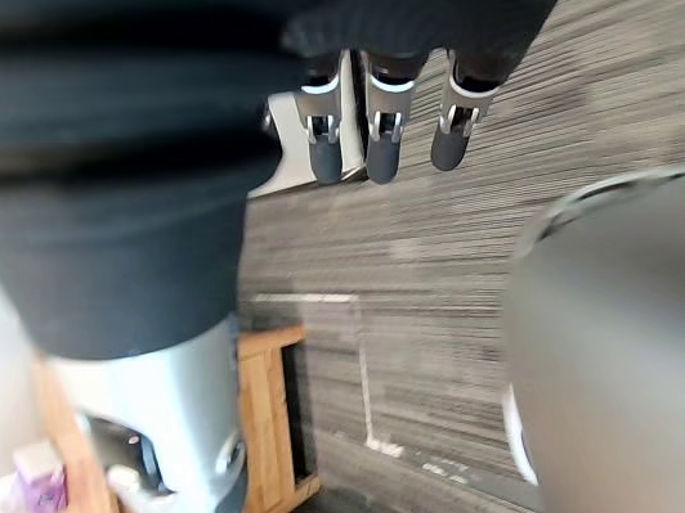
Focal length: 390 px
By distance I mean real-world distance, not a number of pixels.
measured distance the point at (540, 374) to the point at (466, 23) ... 0.13 m.
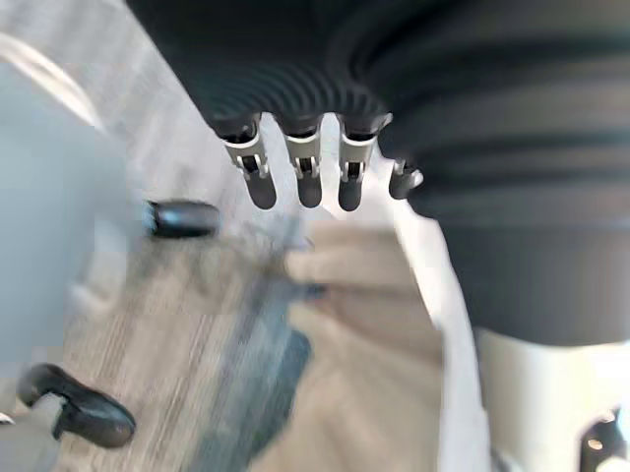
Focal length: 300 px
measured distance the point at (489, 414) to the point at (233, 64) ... 0.10 m.
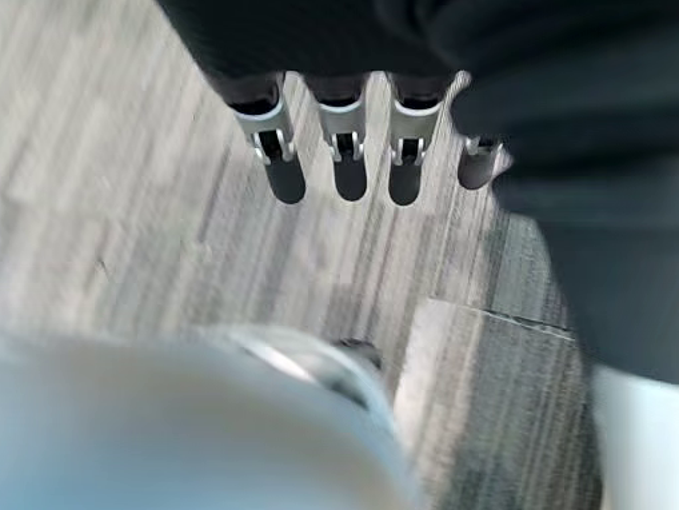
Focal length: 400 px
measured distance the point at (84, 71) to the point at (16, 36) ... 0.13 m.
